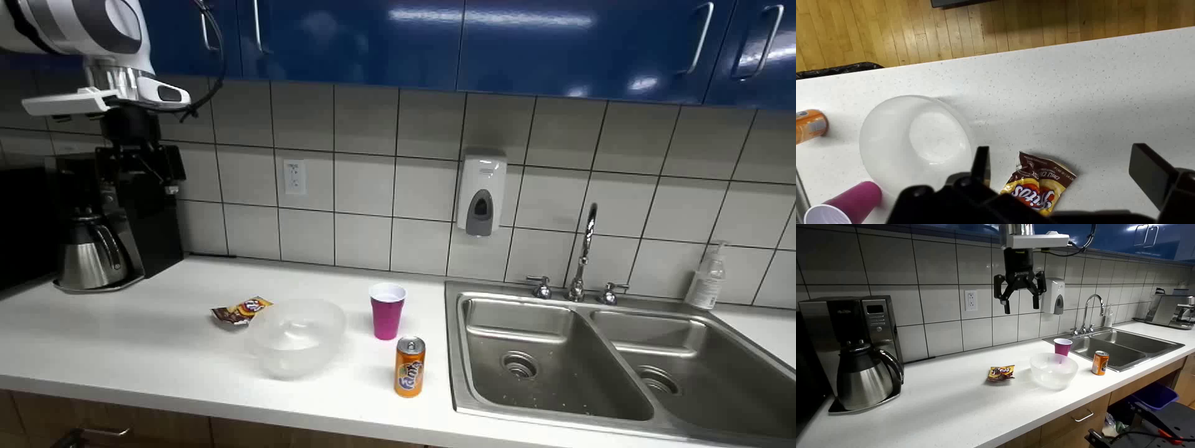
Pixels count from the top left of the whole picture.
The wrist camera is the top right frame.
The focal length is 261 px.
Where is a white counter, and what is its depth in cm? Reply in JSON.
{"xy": [1084, 89], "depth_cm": 47.7}
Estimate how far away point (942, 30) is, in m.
1.345
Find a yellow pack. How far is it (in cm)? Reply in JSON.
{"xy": [1039, 180], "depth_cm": 50.7}
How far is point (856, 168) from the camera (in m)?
0.565
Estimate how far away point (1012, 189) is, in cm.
51.1
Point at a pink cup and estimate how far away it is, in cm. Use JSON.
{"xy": [856, 201], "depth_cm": 50.1}
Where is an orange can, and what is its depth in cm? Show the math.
Pixel: (804, 127)
Edges: (796, 112), (805, 141)
Apparent size = √((805 − 796)² + (141 − 112)²) = 30 px
Actual size ≈ 5.7 cm
Distance = focal length × actual size / apparent size = 261 × 5.7 / 30 = 49.6 cm
